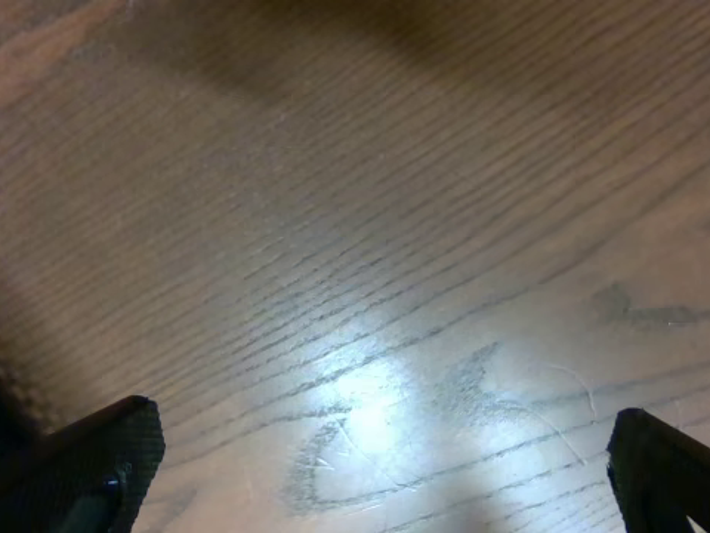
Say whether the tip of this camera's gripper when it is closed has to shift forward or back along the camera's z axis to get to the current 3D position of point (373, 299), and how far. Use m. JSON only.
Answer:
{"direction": "forward", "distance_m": 0.110}

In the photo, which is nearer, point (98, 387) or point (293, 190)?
point (293, 190)

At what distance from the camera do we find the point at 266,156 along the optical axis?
0.190 metres

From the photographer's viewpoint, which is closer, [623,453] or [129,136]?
[623,453]

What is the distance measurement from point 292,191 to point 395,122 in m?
0.049

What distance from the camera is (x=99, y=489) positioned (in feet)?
0.264

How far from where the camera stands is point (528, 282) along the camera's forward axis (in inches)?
7.82

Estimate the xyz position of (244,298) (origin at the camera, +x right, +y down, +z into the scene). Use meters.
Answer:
(-0.047, 0.014, 0.208)

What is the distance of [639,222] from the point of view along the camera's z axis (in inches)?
7.42

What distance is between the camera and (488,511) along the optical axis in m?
0.233

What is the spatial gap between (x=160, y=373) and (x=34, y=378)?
0.058 metres

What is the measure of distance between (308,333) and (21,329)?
0.415 feet

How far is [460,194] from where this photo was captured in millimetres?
190

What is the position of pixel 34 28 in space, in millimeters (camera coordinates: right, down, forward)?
(-117, -87, 181)

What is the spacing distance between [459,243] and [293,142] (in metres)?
0.077

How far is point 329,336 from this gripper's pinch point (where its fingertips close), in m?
0.117

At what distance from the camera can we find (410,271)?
20.0 cm

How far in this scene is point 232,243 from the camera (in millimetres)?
201

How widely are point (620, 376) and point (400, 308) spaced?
105 millimetres

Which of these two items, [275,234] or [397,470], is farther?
[397,470]

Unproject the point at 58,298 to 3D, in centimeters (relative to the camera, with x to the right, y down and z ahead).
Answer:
(-12.7, 1.4, 21.2)

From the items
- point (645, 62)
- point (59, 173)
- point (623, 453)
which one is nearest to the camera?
point (623, 453)

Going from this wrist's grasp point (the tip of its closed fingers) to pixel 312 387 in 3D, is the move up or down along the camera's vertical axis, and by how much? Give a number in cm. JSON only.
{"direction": "down", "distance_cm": 2.0}

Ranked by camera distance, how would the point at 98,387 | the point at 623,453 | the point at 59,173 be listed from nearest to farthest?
the point at 623,453 → the point at 59,173 → the point at 98,387

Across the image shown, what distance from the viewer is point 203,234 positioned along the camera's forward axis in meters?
0.201

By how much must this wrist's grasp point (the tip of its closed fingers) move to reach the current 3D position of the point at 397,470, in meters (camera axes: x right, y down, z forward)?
(0.015, 0.063, 0.134)

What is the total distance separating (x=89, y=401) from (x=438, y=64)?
212 millimetres
